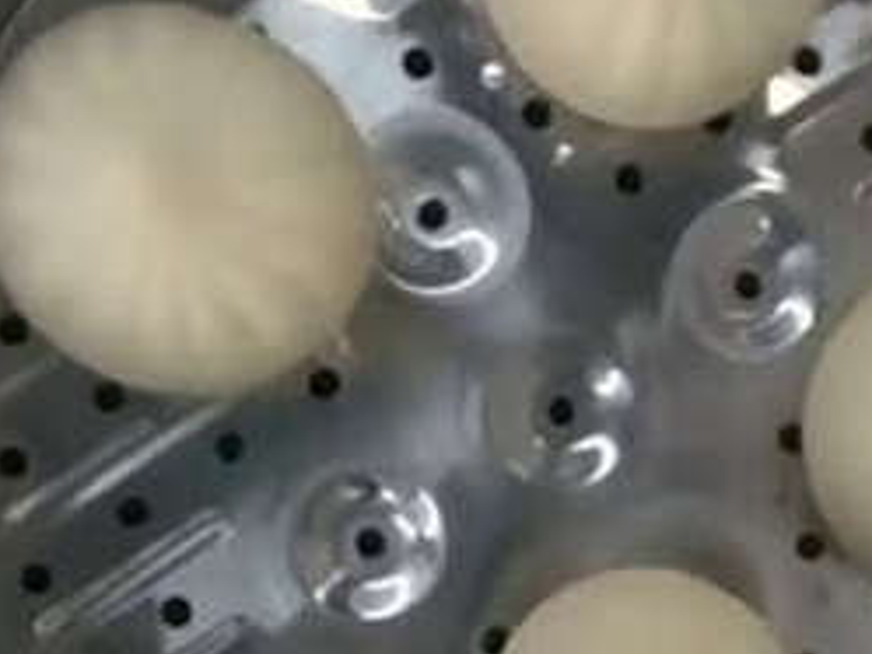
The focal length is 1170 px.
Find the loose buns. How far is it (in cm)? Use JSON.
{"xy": [173, 197], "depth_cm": 20.6}
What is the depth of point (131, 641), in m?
0.25
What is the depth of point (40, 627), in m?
0.25
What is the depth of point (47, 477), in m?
0.25
